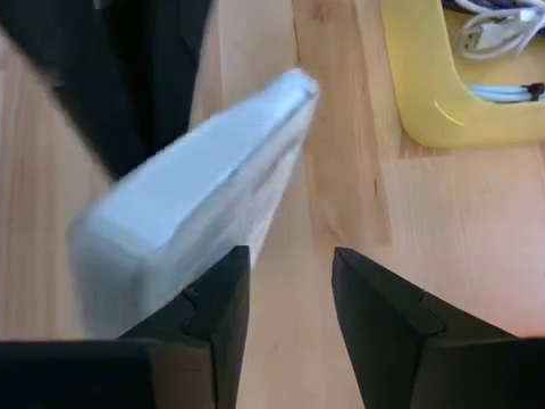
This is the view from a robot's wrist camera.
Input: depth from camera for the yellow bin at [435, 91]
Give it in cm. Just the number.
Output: 16.7
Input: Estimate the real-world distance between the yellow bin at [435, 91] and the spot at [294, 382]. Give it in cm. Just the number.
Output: 15.0
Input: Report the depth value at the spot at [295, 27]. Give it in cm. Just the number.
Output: 22.2
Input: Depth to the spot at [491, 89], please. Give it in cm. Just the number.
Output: 20.2
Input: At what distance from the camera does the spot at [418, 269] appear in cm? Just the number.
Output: 19.4
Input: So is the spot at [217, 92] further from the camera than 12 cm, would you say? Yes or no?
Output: Yes
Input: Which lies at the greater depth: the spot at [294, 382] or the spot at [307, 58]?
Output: spot at [307, 58]
